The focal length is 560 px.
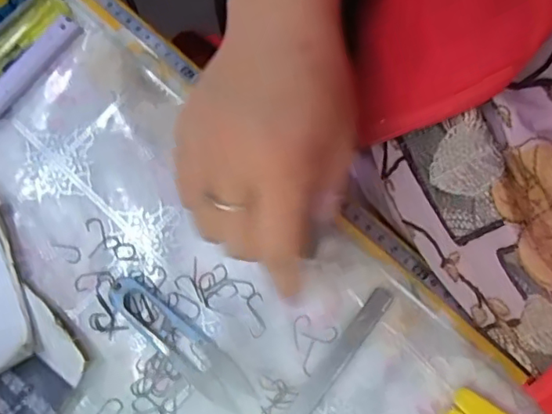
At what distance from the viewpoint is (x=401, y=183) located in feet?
0.990

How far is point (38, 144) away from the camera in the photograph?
1.239ft

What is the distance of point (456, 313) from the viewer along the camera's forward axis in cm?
30.7

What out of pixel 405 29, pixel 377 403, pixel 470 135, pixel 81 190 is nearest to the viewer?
pixel 470 135

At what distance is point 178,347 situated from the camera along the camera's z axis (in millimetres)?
321

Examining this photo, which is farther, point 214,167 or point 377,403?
point 377,403

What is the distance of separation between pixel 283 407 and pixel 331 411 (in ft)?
0.087

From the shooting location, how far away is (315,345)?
31.3 centimetres

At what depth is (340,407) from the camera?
0.985 ft

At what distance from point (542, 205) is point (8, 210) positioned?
0.313 metres

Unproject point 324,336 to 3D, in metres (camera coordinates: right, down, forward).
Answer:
(0.028, 0.074, 0.313)

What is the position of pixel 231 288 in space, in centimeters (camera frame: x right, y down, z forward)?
(-2.5, 4.8, 33.0)

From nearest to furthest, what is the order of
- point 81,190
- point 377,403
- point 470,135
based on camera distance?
point 470,135
point 377,403
point 81,190

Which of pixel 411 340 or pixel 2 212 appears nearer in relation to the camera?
pixel 411 340

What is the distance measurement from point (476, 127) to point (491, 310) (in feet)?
0.337

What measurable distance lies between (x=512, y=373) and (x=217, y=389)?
0.163m

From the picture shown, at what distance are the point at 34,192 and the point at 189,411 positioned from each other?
0.555 feet

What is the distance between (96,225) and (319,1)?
0.194m

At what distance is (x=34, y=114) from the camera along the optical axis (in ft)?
1.256

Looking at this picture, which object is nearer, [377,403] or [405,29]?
[405,29]

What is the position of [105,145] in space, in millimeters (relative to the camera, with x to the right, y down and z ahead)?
(-107, -39, 370)

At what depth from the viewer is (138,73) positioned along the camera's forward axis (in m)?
0.386

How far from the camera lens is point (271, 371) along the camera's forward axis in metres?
0.312
